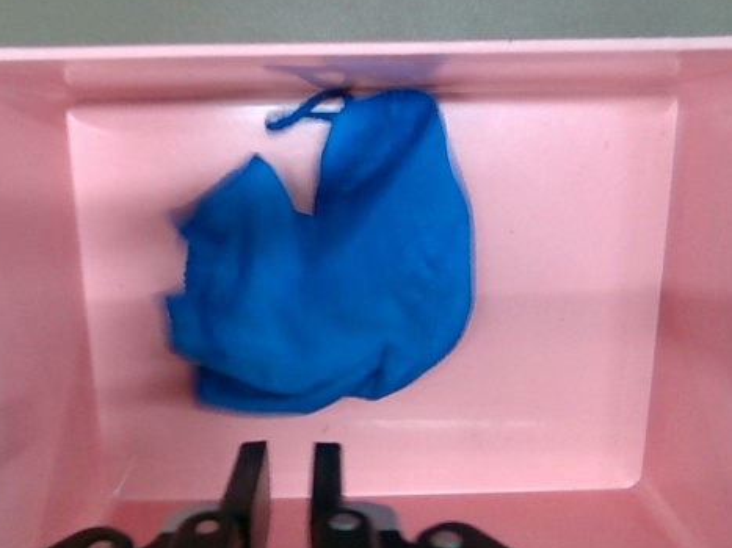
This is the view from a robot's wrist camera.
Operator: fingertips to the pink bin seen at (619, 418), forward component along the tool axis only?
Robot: The fingertips would draw level with the pink bin seen at (619, 418) after a forward move of 161 mm.
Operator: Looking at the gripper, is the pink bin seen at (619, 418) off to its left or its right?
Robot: For alignment with the pink bin seen at (619, 418), the direction of travel is right.
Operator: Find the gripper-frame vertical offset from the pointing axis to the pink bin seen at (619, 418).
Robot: The up/down offset of the pink bin seen at (619, 418) from the tool axis, in the gripper frame, is 49 mm down.
